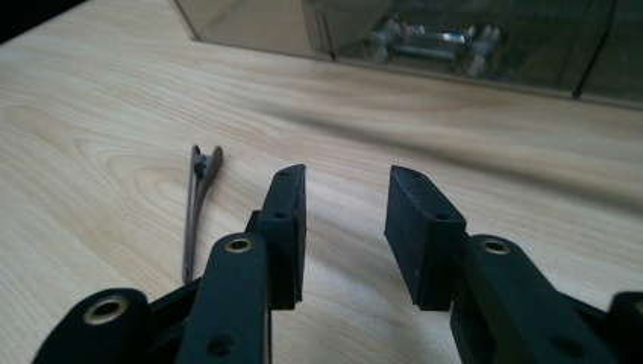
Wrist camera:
The scene depth at the clip seen at column 197, row 214 is 164 mm.
From the lens, the box seen at column 423, row 38 is about 88 mm away.
In this image, the depth of the point at column 275, row 99 is roughly 219 mm.
Measured point to point, the box seen at column 423, row 38 and the point at column 175, row 103 are 203 mm apart.
In the depth comparison of the point at column 308, row 342 and the point at column 40, row 298, the closer one is the point at column 308, row 342.
The point at column 102, row 197 is at a depth of 187 mm.
Seen from the camera, of the point at column 175, row 103 and the point at column 511, row 276 the further one is the point at column 175, row 103.
Relative to the camera, the point at column 545, row 329 sits at a depth of 49 mm.
